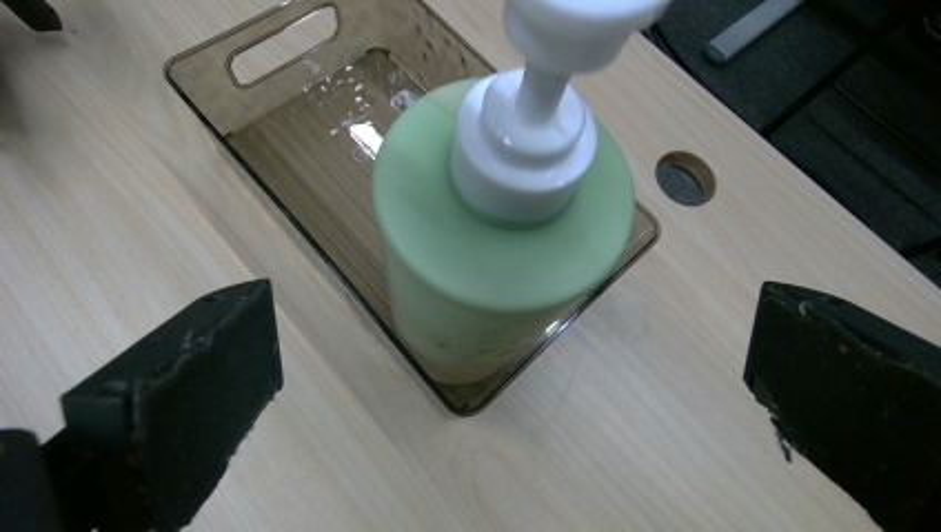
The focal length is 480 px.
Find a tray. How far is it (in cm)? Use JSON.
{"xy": [298, 85], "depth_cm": 35.6}
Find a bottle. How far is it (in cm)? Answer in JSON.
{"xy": [504, 185], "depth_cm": 11.4}
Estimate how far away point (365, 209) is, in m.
0.337
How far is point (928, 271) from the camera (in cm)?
109.6
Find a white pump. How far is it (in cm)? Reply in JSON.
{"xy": [527, 134], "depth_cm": 10.8}
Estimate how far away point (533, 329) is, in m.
0.154
